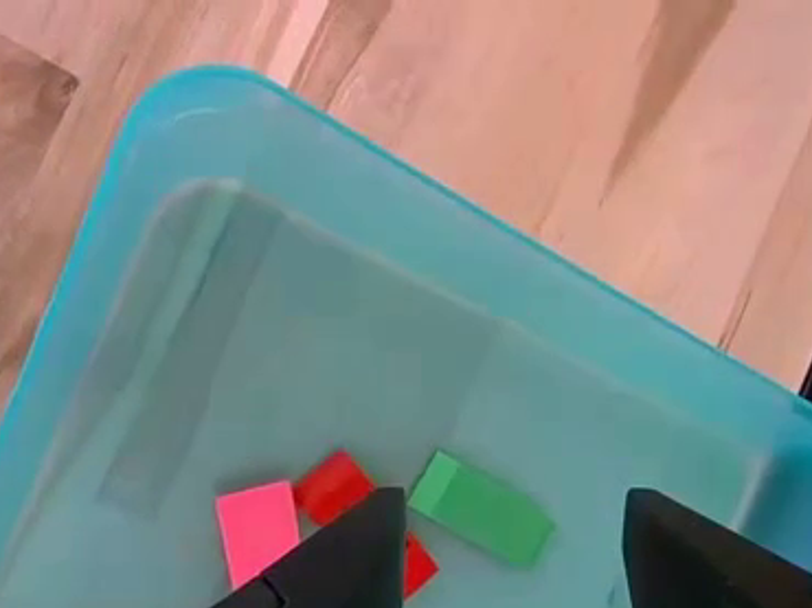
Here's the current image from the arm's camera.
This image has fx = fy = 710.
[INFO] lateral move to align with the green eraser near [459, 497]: 1 cm to the left.
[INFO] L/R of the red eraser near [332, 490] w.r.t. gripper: Left.
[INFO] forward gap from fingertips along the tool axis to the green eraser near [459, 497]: 11 cm.
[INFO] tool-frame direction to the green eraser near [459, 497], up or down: Down.
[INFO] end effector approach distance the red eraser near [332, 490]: 9 cm.
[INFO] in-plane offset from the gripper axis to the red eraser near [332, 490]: 5 cm to the left; 4 cm down.
